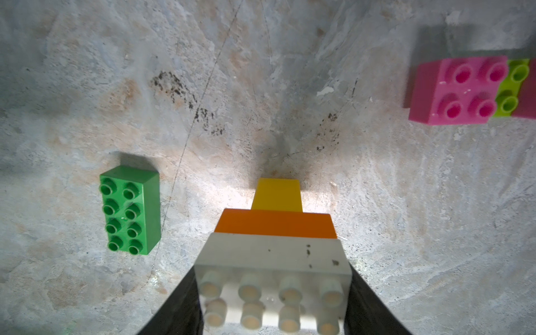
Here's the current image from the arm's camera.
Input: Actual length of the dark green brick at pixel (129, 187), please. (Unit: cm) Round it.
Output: Maybe 6 centimetres.
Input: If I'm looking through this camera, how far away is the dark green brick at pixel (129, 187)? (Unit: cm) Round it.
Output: The dark green brick at pixel (129, 187) sits about 13 centimetres away.
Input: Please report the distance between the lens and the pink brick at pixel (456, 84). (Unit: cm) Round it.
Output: I'd say 10 centimetres.
